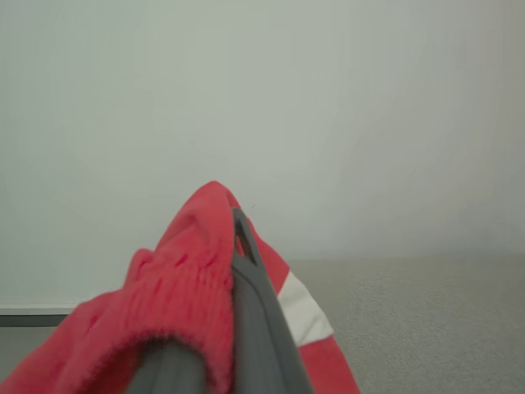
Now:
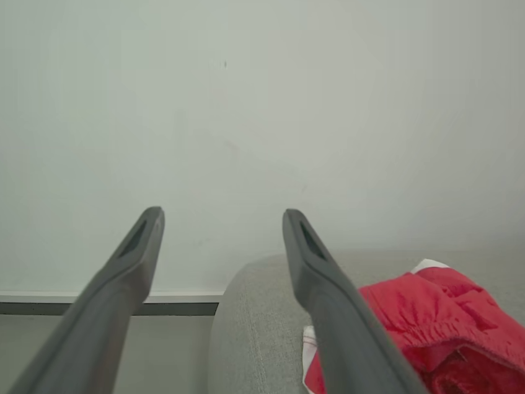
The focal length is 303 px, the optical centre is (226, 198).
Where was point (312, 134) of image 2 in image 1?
[267, 164]
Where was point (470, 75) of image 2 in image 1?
[402, 114]
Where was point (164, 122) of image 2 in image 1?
[138, 155]
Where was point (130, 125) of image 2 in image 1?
[108, 157]
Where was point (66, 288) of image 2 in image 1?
[49, 303]
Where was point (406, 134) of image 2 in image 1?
[349, 164]
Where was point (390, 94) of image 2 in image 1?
[332, 130]
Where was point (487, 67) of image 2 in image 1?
[416, 107]
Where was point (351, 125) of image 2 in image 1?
[300, 157]
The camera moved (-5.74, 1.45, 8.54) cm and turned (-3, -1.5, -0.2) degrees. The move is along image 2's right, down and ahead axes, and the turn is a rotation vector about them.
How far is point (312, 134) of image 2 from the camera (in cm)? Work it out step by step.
In image 1: (267, 164)
Lens distortion: small
With the camera's turn undone = (267, 164) rotated by (3, 1.5, 0.2) degrees = (276, 148)
Parallax in x = 276 - 312 = -36 px
Pixels from centre = 276 - 226 = 50 px
Depth = (focal length × move right - pixels from centre × move ahead) / parallax = (303 × (-5.74) - 50 × 8.54) / (-36) = (-1739.22 - 427) / (-36) = -2166.22 / (-36) = 60.2 cm
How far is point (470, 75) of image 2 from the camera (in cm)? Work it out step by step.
In image 1: (402, 114)
Lens distortion: too large to triangulate
Depth ≈ 56.0 cm
